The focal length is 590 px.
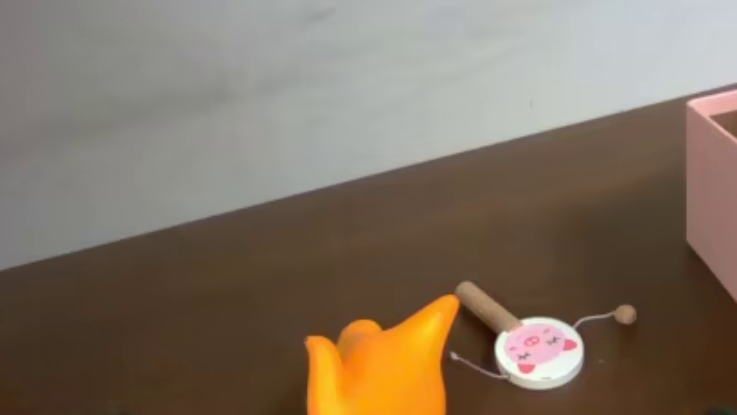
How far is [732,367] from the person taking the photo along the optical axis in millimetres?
282

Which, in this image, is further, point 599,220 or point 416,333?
point 599,220

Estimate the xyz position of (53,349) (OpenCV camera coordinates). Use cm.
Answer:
(-26.0, 11.8, 50.2)

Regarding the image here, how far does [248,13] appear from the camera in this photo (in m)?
0.571

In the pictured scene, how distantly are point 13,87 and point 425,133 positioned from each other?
40.8 cm

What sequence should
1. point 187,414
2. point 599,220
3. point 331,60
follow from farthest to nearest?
1. point 331,60
2. point 599,220
3. point 187,414

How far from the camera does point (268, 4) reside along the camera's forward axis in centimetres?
56.8

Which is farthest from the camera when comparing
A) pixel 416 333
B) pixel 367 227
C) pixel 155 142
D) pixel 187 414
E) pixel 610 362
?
pixel 155 142

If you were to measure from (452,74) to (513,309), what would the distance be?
0.972ft

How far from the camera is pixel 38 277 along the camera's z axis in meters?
0.645

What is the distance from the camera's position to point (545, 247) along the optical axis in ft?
1.399

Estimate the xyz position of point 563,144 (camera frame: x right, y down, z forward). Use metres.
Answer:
(0.195, -0.063, 0.571)

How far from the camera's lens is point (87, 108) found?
61.6 centimetres

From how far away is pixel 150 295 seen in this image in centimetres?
54.0

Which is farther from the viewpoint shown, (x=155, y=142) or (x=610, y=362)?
(x=155, y=142)

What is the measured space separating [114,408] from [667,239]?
1.311ft

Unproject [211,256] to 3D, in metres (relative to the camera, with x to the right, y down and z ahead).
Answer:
(-0.149, 0.047, 0.576)

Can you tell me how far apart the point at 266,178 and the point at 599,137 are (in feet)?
1.146

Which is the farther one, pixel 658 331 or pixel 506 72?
pixel 506 72

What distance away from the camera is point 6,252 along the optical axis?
0.692 meters

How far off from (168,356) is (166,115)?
0.273 meters

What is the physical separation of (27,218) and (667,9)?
70.7 centimetres

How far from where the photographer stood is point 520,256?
0.426 metres
